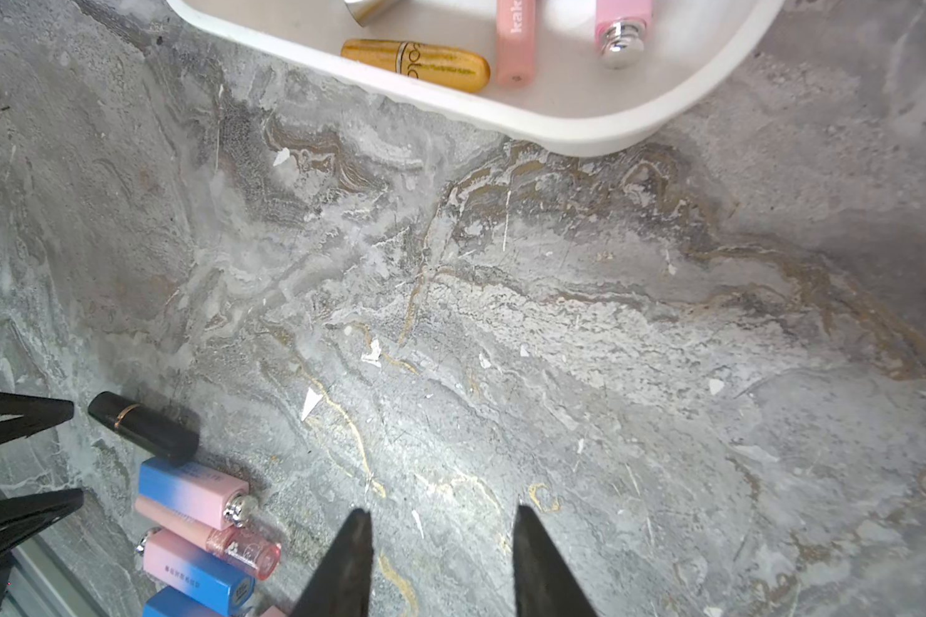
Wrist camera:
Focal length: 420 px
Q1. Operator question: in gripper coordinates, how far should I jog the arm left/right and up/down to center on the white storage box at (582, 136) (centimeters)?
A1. Right 3.9cm and up 7.1cm

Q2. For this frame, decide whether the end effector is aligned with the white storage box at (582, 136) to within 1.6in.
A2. No

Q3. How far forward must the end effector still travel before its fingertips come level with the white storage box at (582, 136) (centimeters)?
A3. 6.6cm

